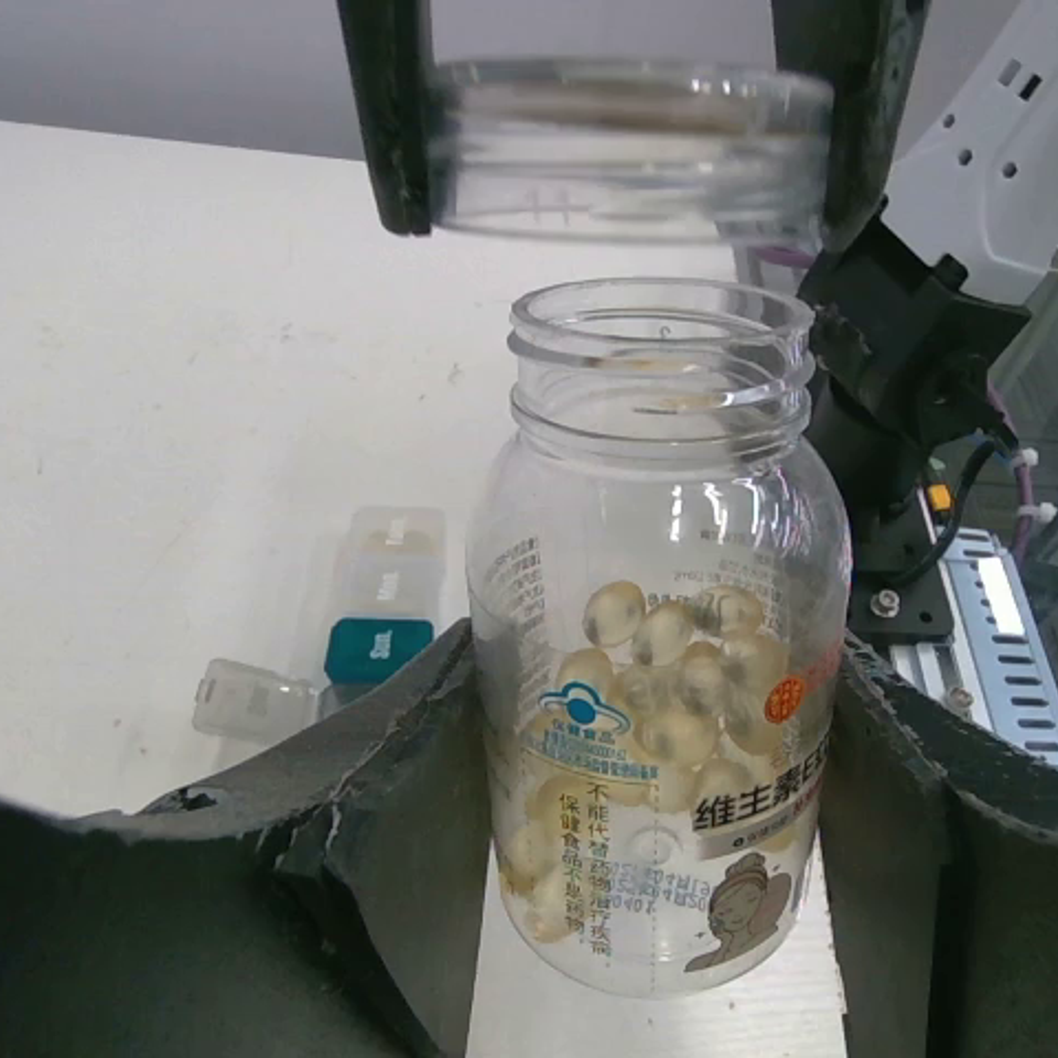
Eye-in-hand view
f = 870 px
For a 0.02 metres opening, is the bottle near (x=662, y=538) narrow enough? No.
How far is the bottle near (x=662, y=538) from where the picture was taken? 0.095 metres.
